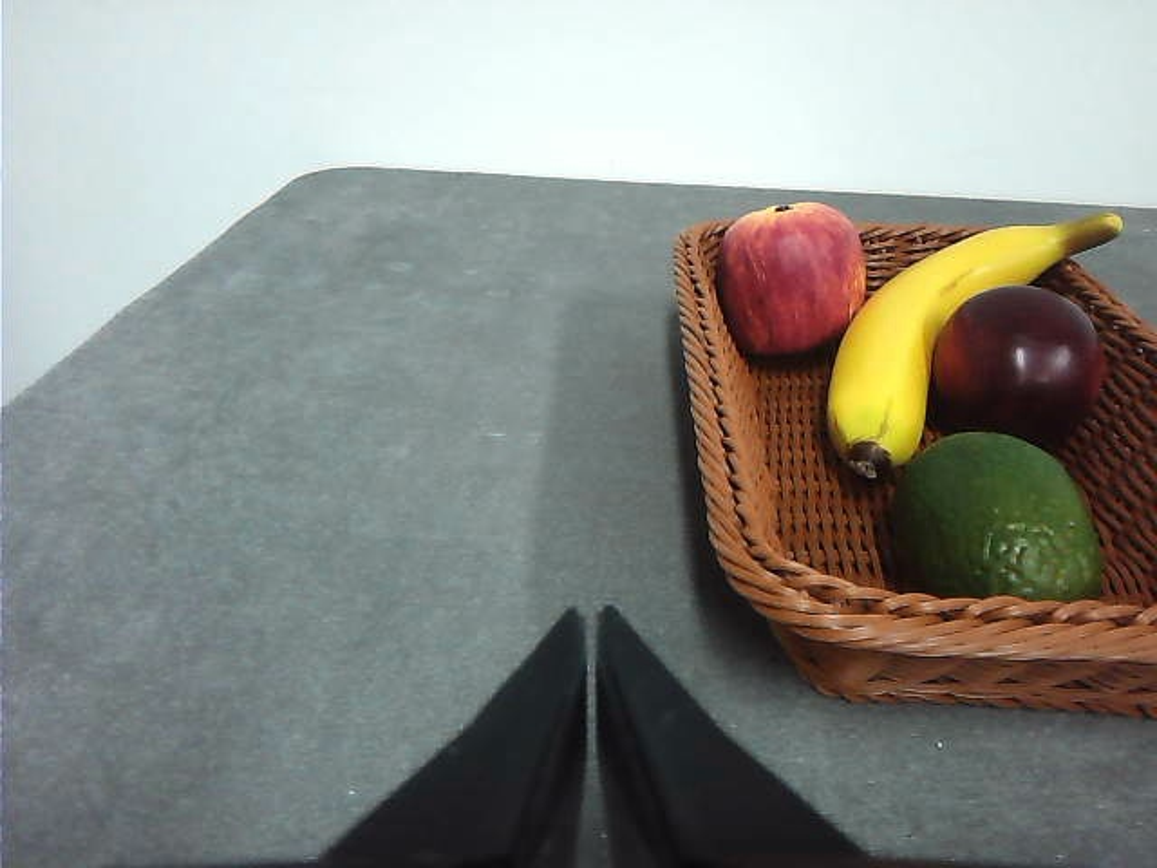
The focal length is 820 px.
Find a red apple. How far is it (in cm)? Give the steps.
Pixel: (792, 275)
Edges: (780, 206), (804, 350)
Apparent size = √((804 - 780)² + (350 - 206)²) = 146 px
Real size ≈ 6.9 cm
Distance from the camera = focal length × real size / apparent size = 820 × 6.9 / 146 = 38.8 cm
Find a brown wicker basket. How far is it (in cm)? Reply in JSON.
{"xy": [758, 523], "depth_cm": 23.3}
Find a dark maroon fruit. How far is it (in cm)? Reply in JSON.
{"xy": [1016, 362], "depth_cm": 32.8}
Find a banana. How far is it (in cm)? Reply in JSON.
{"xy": [912, 324], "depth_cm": 36.5}
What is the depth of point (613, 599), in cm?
28.7
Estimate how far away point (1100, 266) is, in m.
0.58
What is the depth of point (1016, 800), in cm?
22.9
